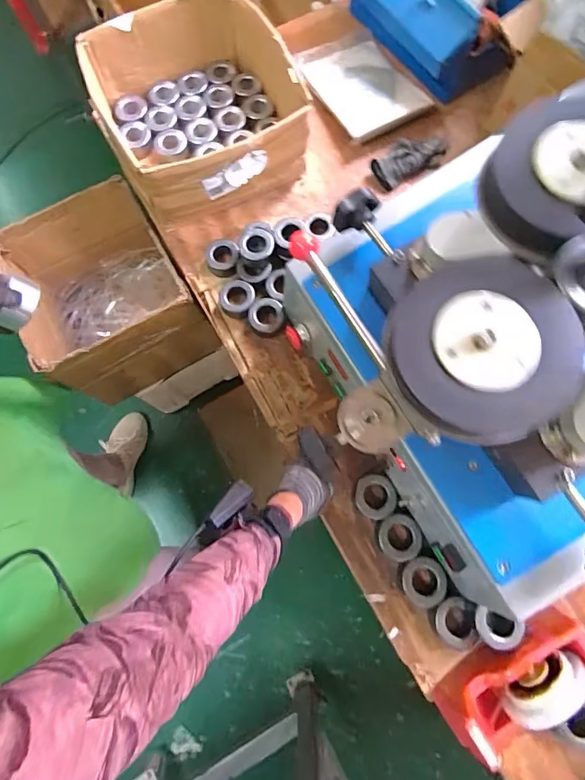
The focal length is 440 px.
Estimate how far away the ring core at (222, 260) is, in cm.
81.0
